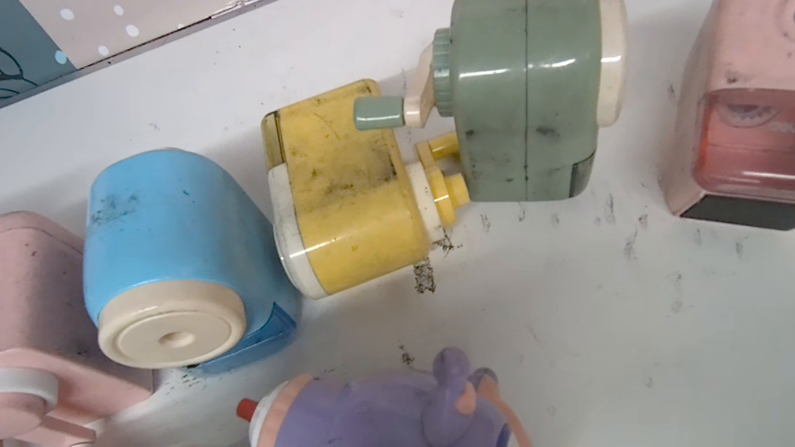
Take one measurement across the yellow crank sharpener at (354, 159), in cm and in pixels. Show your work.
Real size ≈ 8.6 cm
Edges: (331, 91), (393, 271)
Size in pixels = √((393 - 331)² + (271 - 91)²) = 190 px
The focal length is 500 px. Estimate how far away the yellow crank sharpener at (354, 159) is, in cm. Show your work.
Distance = focal length · real size / size in pixels = 500 · 8.6 / 190 = 22.6 cm
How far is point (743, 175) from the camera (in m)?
0.175
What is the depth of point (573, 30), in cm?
17.8
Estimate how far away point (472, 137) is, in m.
0.204
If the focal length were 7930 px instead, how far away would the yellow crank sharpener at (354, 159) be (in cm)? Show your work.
Distance = focal length · real size / size in pixels = 7930 · 8.6 / 190 = 358.9 cm
